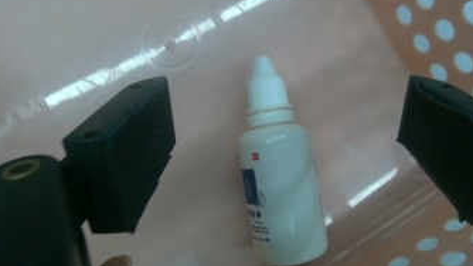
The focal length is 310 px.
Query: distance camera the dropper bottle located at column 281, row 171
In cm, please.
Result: About 11.9 centimeters.
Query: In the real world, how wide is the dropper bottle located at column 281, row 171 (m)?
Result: About 0.029 meters.
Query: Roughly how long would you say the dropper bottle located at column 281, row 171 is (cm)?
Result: About 8.4 centimeters.
